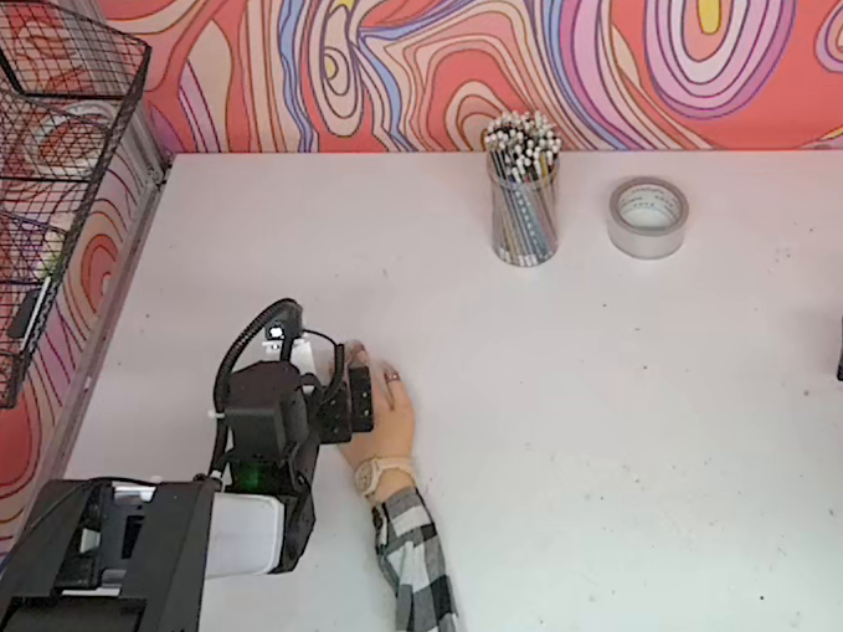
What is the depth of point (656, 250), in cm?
112.8
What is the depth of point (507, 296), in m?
1.094
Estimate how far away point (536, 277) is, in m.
1.118
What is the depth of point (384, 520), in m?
0.858
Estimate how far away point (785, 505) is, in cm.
93.5
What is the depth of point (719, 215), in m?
1.152
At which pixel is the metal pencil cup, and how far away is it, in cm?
(524, 154), 98.5 cm
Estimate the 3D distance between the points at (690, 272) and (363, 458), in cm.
46.0
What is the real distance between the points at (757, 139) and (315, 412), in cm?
71.8
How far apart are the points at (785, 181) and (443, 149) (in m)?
0.464
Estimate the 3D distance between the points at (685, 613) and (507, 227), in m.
0.463
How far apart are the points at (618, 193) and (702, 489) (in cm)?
38.1
